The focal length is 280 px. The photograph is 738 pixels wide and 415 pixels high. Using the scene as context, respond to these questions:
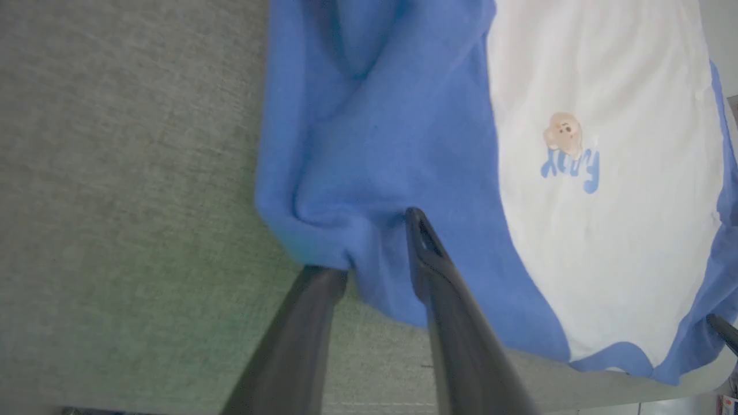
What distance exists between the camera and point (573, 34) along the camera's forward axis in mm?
169

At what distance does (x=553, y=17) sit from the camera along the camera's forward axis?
0.161 m
